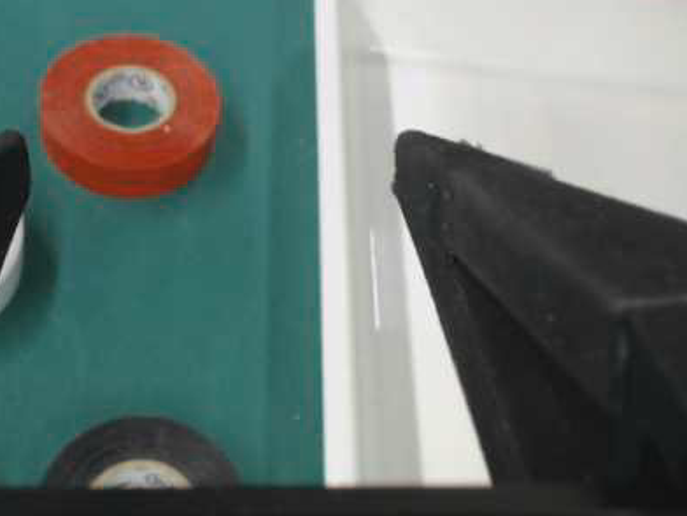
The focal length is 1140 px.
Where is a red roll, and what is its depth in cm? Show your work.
Position in the image: (113, 158)
Endpoints: (41, 115), (219, 115)
Apparent size = 219 - 41 = 178 px
Real size: about 7.0 cm
Distance from the camera = focal length * real size / apparent size = 1140 * 7.0 / 178 = 44.8 cm
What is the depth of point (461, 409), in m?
0.402
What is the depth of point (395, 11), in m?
0.502
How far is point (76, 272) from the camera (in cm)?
41.9
